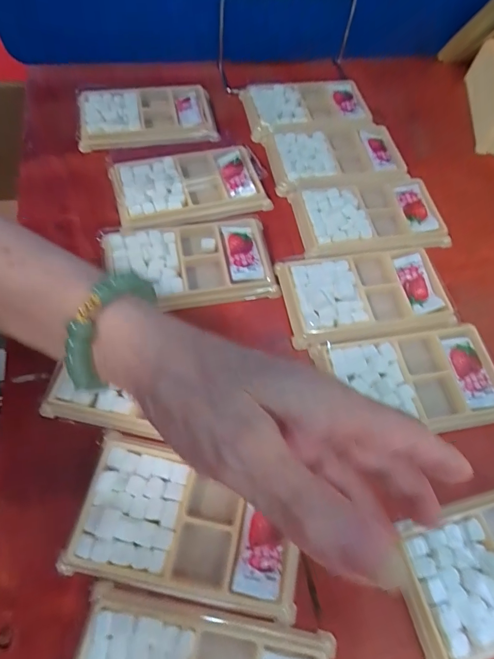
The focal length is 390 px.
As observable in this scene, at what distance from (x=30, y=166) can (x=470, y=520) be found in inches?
17.94

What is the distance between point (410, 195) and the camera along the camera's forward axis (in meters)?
0.370

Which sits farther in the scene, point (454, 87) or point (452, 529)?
point (454, 87)

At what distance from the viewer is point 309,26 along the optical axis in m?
0.482

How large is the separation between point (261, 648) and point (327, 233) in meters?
0.295

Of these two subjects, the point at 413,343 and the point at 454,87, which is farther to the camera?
the point at 454,87

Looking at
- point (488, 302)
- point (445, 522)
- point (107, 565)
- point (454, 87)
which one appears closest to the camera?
point (107, 565)

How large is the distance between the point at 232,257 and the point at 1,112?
0.533 metres

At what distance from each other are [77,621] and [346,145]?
439 millimetres

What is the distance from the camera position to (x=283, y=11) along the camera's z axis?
44.2 cm

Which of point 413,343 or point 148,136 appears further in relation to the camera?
point 148,136

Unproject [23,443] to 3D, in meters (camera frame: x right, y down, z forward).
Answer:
(-0.149, 0.076, 0.258)

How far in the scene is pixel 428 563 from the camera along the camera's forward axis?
9.12 inches

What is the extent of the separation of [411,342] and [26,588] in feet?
0.984

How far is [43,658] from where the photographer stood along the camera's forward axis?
0.206 m

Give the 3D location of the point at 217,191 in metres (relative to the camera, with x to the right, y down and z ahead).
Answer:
(-0.027, -0.127, 0.357)

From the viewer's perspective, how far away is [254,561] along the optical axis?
223mm

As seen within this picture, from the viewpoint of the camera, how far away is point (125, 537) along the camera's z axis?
0.224 metres

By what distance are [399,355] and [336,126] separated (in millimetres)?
264

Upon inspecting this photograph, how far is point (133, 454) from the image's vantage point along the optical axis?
24.8cm

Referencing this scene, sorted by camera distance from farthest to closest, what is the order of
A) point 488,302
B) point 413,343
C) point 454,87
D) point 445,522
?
point 454,87
point 488,302
point 413,343
point 445,522

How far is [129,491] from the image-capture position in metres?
0.238

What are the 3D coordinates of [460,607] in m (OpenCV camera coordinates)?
(0.122, 0.159, 0.222)
